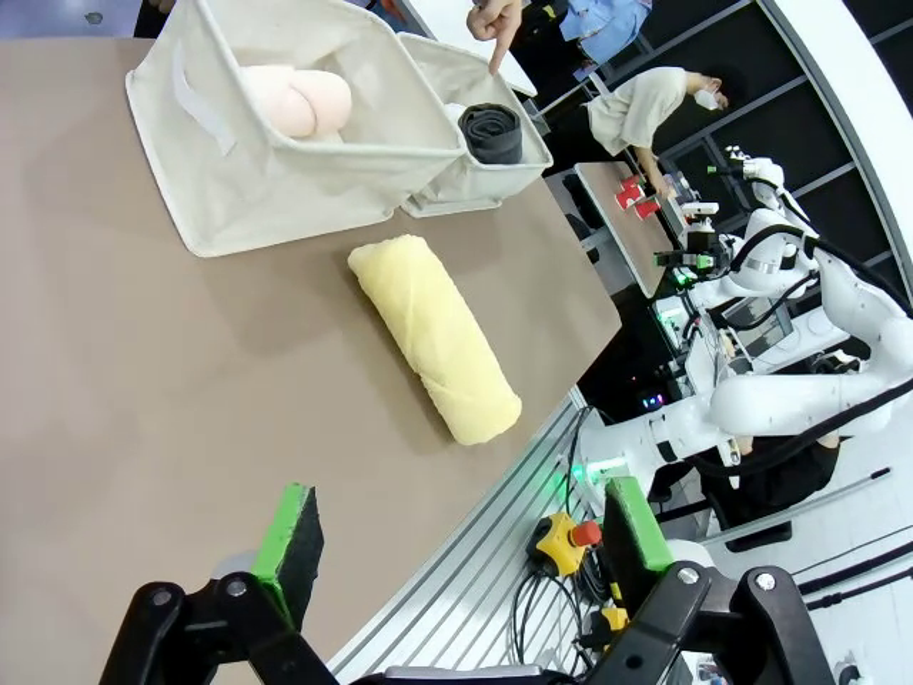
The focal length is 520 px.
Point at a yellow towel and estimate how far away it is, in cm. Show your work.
Pixel: (430, 320)
Edges: (382, 242), (498, 434)
Apparent size = sqrt((498 - 382)^2 + (434 - 242)^2) = 224 px
Physical size ≈ 21.3 cm
Depth = focal length * physical size / apparent size = 520 * 21.3 / 224 = 49.4 cm
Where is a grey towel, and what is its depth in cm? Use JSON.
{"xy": [490, 127], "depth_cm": 61.7}
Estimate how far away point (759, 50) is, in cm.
305.4
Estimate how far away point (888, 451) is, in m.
2.437
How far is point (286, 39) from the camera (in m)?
0.459
